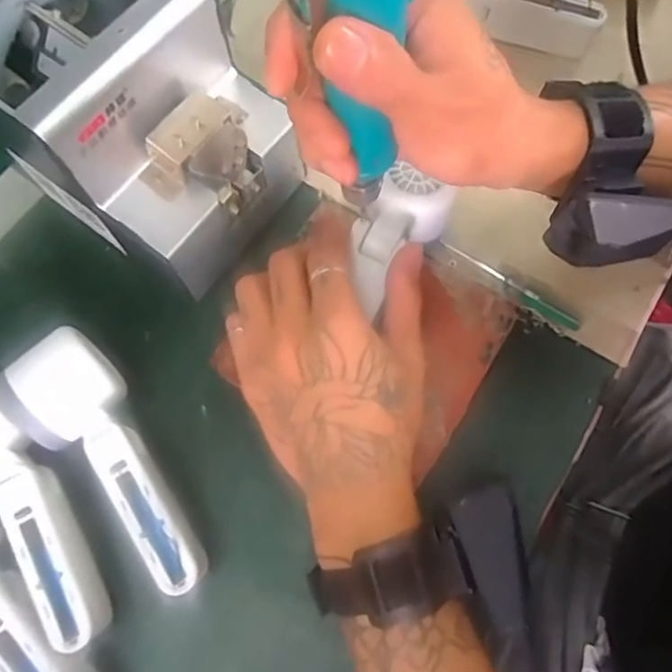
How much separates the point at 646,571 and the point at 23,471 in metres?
0.428

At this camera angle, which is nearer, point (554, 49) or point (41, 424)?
point (41, 424)

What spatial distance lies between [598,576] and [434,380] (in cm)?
25.7

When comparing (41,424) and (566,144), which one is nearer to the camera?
(566,144)

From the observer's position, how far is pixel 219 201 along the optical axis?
341 millimetres

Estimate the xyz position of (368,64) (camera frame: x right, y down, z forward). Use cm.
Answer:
(1.1, -9.5, 20.1)

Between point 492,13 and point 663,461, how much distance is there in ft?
1.268

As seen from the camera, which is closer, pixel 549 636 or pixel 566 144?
pixel 566 144

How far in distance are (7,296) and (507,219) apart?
1.105 feet

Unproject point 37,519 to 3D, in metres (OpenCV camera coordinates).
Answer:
(-0.162, 0.098, 0.329)

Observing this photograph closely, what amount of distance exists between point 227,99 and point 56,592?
0.293m

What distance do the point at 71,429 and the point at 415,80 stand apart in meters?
0.265

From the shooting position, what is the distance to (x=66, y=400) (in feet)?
1.105

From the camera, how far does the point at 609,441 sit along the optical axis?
20.28 inches

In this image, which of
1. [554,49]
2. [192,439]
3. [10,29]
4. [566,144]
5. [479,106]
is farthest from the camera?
[554,49]

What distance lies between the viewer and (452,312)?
0.357 meters

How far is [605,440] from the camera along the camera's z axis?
0.516 metres

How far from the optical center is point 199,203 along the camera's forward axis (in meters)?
0.342

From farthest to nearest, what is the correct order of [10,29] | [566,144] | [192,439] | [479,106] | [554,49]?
[554,49], [192,439], [10,29], [566,144], [479,106]

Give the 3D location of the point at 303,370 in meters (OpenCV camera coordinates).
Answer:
(-0.016, 0.016, 0.295)

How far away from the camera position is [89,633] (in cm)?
32.2

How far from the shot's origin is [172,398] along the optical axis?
392 millimetres

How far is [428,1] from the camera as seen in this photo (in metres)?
0.218
